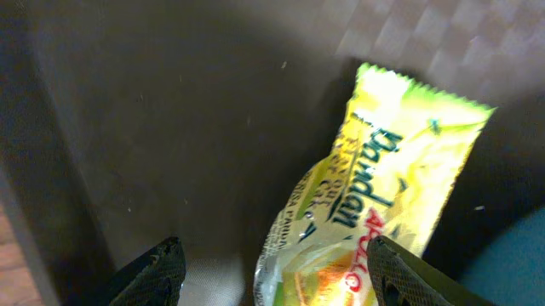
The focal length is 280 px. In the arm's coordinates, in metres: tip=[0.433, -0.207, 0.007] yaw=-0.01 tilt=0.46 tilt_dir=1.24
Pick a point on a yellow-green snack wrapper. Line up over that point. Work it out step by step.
Yellow-green snack wrapper: pixel (371, 192)
Where the gripper would land: (271, 251)
Error right in the picture ~ 0.034 m
Error up in the picture ~ 0.020 m
Picture right, in the arm's axes = (cos(yaw), sin(yaw)) = (cos(-0.01), sin(-0.01)) = (1.000, -0.010)
Picture up, in the arm's axes = (-sin(yaw), cos(yaw)) = (0.010, 1.000)
Move = error right * picture right + error up * picture up = 0.034 * (1.000, -0.010) + 0.020 * (0.010, 1.000) = (0.034, 0.020) m
Target = tip + move = (0.433, -0.207) + (0.034, 0.020) = (0.467, -0.187) m
Length of the move = sqrt(0.034**2 + 0.020**2) = 0.039 m
Lined up before moving (within 0.02 m)? 0.039 >= 0.02, so no
